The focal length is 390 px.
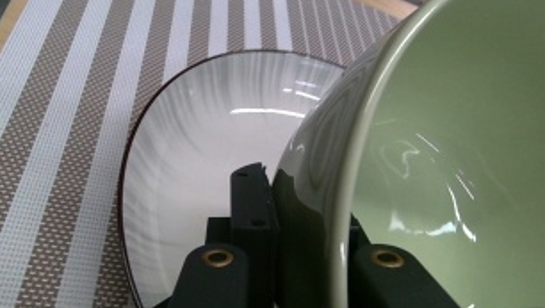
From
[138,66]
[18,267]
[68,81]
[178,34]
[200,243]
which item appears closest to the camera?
[18,267]

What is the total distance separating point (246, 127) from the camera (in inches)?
7.33

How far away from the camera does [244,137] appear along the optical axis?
183 mm

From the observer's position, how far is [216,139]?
0.17 meters

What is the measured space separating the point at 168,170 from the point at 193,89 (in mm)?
38

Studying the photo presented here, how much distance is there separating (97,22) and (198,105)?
8.1 cm

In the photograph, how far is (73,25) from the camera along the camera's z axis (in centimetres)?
19.1

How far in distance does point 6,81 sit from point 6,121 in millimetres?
22

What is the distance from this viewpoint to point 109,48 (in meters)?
0.19

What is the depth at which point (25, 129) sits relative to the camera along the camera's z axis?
0.486ft

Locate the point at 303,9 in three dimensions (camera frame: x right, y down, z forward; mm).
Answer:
(22, -107, 295)

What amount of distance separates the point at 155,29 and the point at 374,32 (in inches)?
7.22

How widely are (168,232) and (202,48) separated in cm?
12.2

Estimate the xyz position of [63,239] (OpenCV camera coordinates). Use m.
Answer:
(-0.074, 0.030, 0.130)

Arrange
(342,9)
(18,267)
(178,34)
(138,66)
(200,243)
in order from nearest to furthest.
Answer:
(18,267)
(200,243)
(138,66)
(178,34)
(342,9)

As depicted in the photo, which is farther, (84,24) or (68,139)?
(84,24)

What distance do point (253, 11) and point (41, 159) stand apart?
0.574ft

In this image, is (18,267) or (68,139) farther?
(68,139)

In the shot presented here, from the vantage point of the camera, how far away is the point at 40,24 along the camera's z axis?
18.2 centimetres

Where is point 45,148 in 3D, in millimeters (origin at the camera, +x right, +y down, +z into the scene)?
(-90, -2, 147)

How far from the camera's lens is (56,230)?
131 mm

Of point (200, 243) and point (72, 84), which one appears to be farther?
point (72, 84)

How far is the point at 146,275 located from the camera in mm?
114
